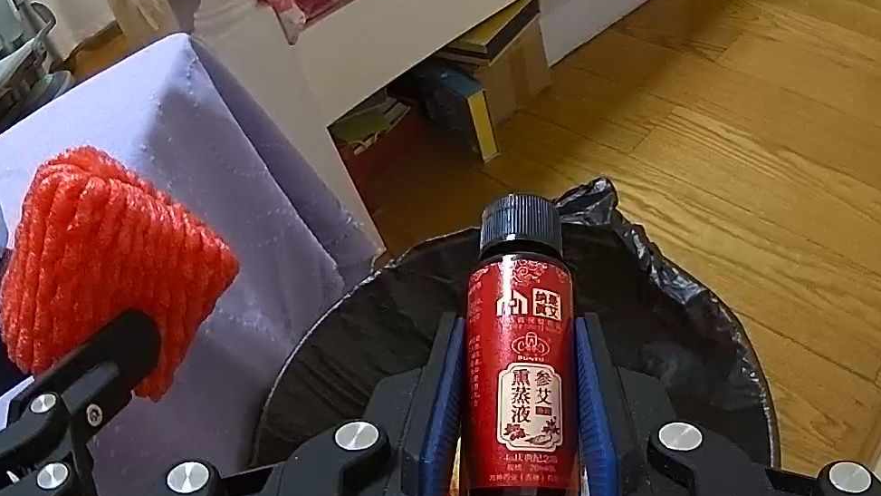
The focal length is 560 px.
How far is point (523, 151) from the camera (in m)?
1.08
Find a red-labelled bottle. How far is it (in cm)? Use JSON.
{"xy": [521, 424], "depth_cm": 9.6}
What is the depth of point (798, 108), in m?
1.06
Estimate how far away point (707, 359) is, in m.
0.27
